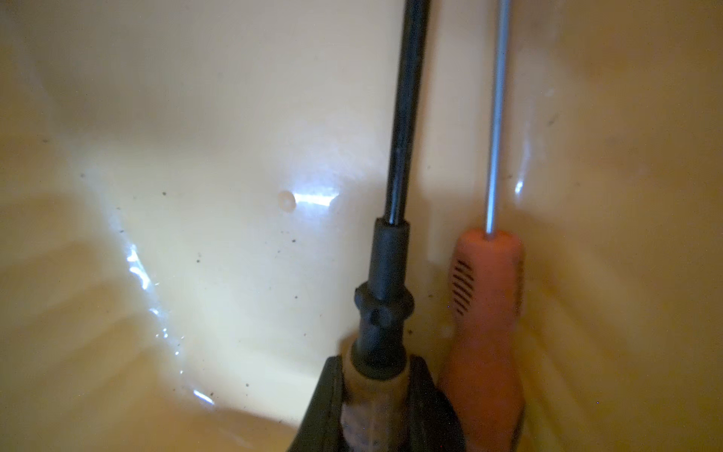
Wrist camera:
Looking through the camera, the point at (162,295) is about 105 mm away.
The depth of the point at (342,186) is 78 mm.
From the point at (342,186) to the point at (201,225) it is 55 mm.
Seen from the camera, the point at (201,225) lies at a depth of 91 mm.
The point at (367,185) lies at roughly 77 mm from the camera.
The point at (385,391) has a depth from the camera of 77 mm.
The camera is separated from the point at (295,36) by 68 mm.
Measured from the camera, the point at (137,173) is 88 mm away.
